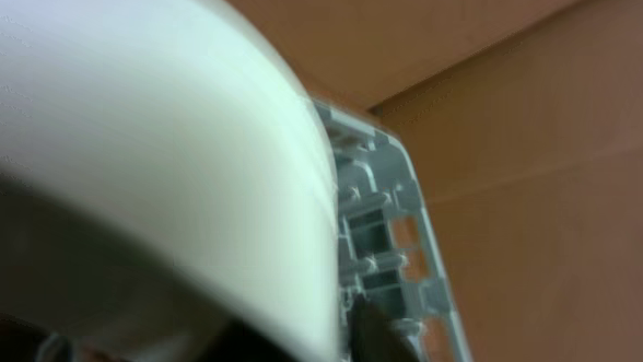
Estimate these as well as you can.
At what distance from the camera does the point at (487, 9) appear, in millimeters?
415 mm
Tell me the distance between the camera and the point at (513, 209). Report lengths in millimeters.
493 mm
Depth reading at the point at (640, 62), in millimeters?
428 mm
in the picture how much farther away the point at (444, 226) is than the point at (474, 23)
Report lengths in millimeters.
109 mm
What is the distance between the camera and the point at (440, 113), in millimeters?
557 mm
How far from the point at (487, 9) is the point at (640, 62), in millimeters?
194 mm
